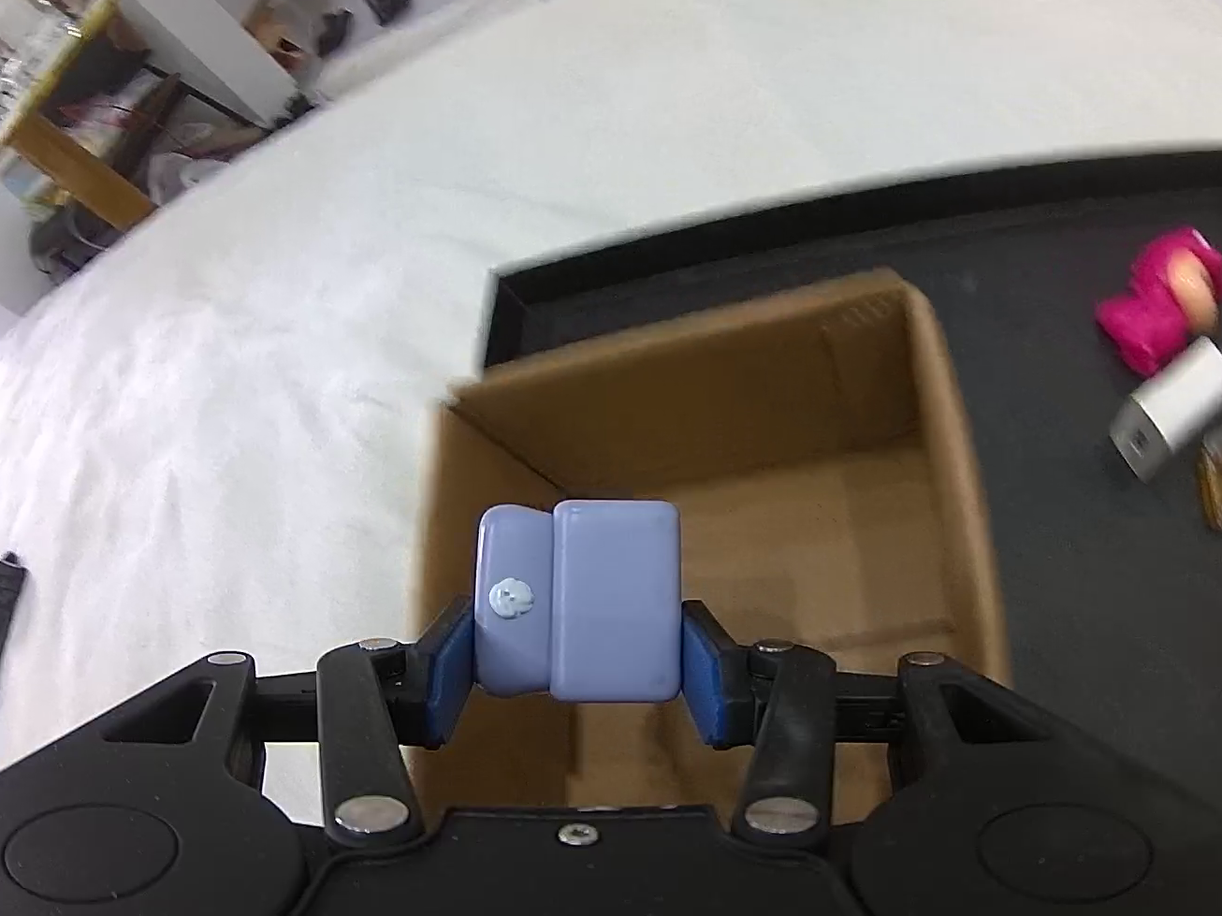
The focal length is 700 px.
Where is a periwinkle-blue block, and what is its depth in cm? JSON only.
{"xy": [578, 600], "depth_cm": 11.9}
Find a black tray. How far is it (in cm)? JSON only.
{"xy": [1121, 577], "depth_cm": 17.7}
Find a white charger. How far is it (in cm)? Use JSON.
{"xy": [1176, 417], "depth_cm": 15.9}
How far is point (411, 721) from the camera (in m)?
0.092
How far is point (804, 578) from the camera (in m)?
0.216
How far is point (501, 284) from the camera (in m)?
0.306
